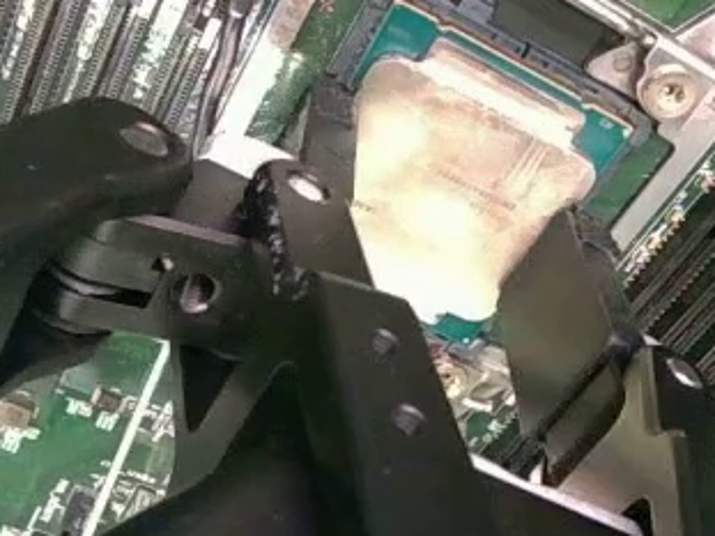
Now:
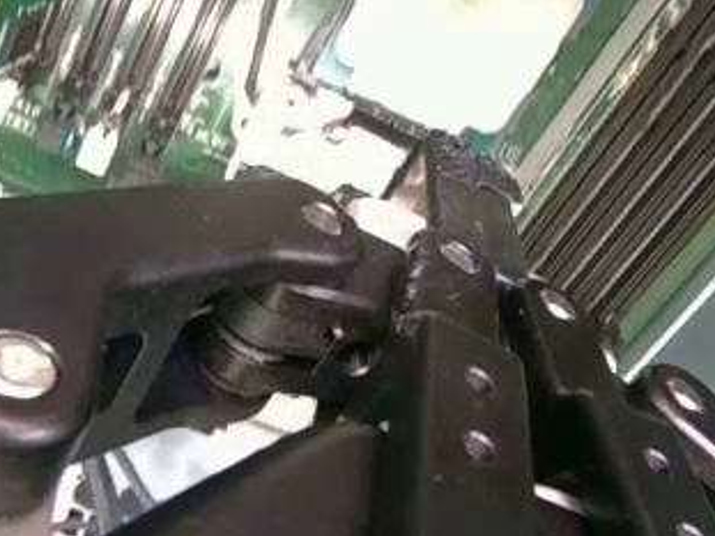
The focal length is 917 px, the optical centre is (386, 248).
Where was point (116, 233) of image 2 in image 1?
on the gripper
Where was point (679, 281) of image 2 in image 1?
hidden
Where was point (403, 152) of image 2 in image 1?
hidden
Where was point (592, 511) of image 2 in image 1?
on the gripper
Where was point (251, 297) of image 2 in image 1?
on the gripper
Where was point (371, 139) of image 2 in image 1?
hidden
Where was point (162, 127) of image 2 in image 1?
hidden
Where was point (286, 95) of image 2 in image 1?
hidden
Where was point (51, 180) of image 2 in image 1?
out of view
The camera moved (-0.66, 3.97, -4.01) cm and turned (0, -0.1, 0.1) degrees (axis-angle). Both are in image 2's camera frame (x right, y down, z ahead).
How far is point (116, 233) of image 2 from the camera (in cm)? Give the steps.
Match in image 1: it moves with the camera, so can't triangulate
Depth by eye ≈ 9.0 cm
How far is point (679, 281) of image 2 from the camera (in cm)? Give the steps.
Match in image 1: hidden, so can't triangulate
Depth by eye ≈ 23.8 cm
